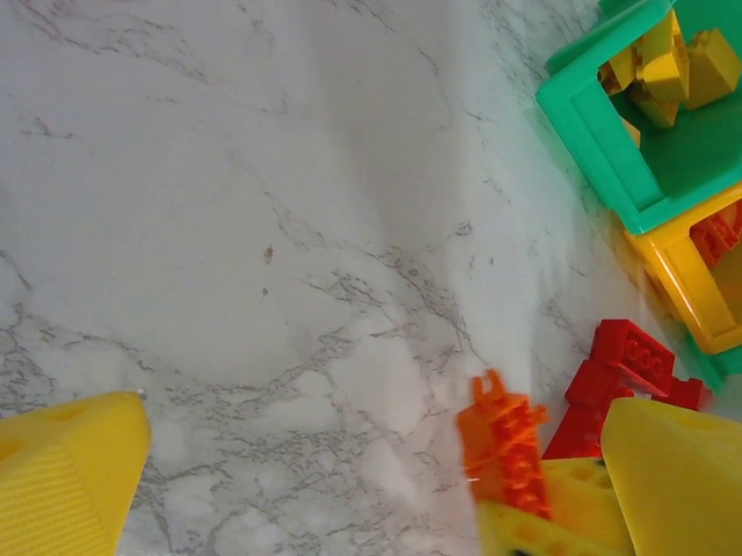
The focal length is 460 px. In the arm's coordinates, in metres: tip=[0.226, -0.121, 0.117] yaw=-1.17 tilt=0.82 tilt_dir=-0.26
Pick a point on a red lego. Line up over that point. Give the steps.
Red lego: at (624, 348)
Spot straight below the gripper: (231, 369)
Gap right in the picture ≈ 0.247 m
Gap up in the picture ≈ 0.005 m
Picture right, in the arm's axes = (cos(yaw), sin(yaw)) = (cos(-1.17), sin(-1.17)) = (0.390, -0.921)
Picture up, in the arm's axes = (-sin(yaw), cos(yaw)) = (0.921, 0.390)
Move = gap right · picture right + gap up · picture up = 0.247 · (0.390, -0.921) + 0.005 · (0.921, 0.390) = (0.101, -0.226) m
Goal = tip + move = (0.226, -0.121) + (0.101, -0.226) = (0.327, -0.347) m
Length of the move = √(0.101² + (-0.226)²) = 0.248 m
Lined up before moving (within 0.02 m)? 0.248 ≥ 0.02, so no
